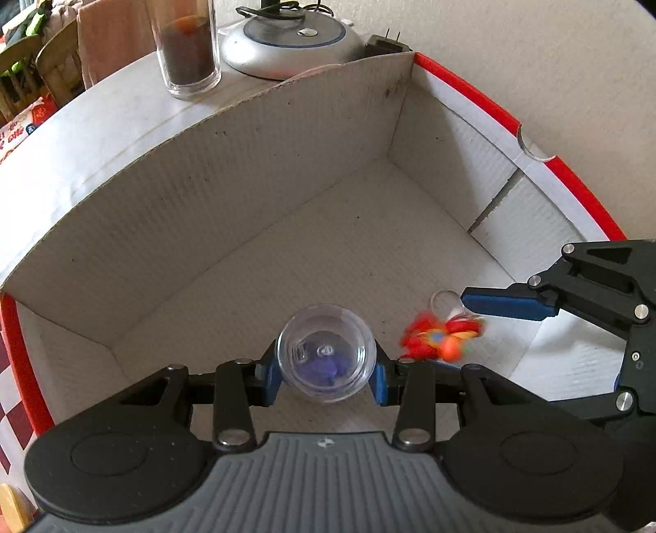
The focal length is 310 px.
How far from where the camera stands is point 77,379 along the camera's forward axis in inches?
4.10

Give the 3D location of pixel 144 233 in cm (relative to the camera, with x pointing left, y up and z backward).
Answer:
(8.9, 2.0, -13.2)

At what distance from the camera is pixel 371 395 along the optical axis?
0.571ft

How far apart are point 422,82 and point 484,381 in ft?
0.614

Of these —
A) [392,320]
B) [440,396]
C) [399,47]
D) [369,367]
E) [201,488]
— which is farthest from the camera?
[399,47]

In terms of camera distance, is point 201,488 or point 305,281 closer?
point 201,488

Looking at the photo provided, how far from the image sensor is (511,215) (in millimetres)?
185

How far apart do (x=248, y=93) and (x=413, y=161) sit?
0.183 metres

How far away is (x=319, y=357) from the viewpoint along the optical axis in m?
0.121

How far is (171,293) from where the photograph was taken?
0.592ft

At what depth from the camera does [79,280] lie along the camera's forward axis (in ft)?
0.376

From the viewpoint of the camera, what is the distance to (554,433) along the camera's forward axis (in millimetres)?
48

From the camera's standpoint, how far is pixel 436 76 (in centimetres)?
16.2

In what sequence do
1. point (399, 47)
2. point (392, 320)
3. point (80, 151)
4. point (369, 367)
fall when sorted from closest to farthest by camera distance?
point (369, 367), point (392, 320), point (80, 151), point (399, 47)

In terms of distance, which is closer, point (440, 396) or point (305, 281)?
point (440, 396)

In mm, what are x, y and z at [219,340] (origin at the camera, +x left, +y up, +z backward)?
(65, -42, -179)

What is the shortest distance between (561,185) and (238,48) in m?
0.340

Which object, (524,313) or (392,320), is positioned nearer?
(524,313)

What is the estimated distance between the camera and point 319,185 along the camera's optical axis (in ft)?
0.715

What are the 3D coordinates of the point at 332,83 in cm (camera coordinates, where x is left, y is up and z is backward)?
(-0.4, 10.6, -14.8)

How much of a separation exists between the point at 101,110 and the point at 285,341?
345 millimetres

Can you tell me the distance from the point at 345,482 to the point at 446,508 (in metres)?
0.018

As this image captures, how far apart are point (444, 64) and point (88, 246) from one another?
0.513 meters
